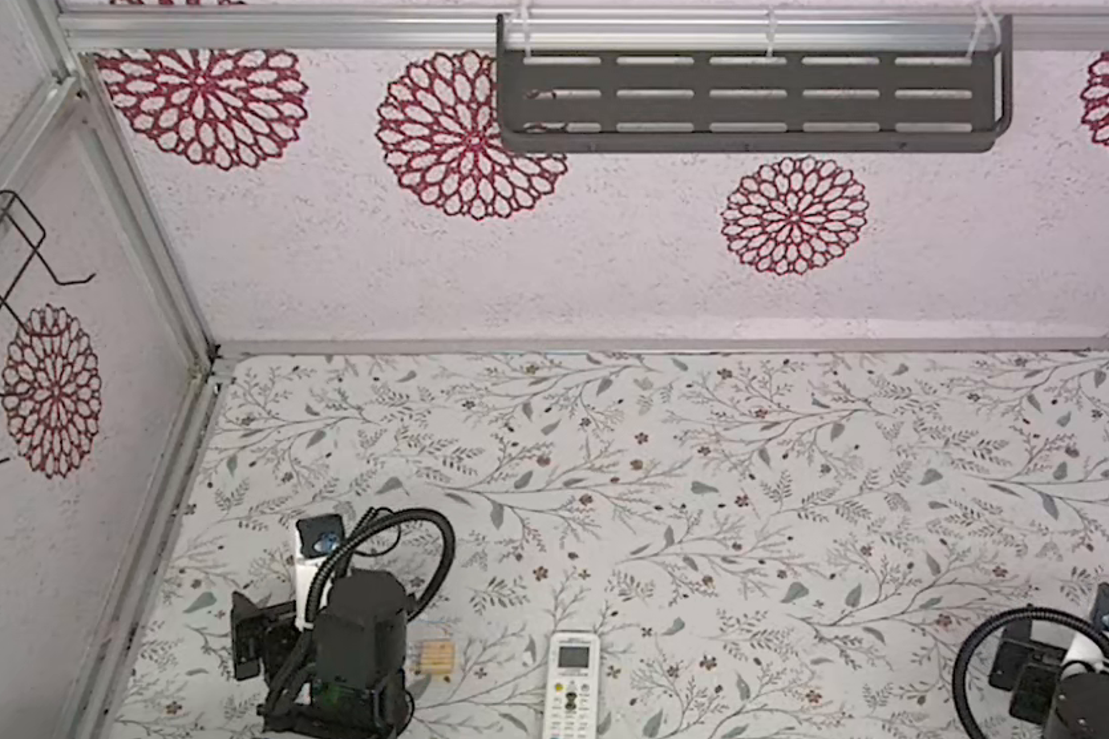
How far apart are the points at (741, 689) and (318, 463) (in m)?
0.538
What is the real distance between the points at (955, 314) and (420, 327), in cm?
68.6
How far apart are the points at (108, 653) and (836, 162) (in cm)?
92.8
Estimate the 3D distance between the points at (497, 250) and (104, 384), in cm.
45.5
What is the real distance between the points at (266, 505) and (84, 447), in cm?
19.0
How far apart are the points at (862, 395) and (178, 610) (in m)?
0.797
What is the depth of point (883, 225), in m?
1.160
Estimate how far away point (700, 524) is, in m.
1.073
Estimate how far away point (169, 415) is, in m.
1.225
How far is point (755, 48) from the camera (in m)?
0.950
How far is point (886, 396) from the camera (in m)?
1.194
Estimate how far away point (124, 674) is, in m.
0.967
